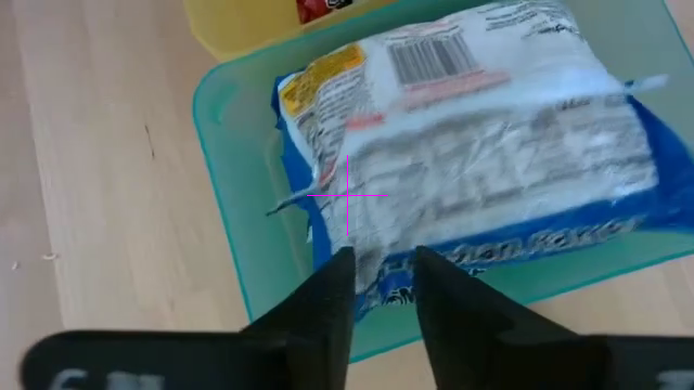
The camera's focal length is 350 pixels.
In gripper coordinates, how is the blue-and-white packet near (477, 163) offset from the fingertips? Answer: 3.4 cm to the right, 2.6 cm up and 2.1 cm forward in the gripper frame.
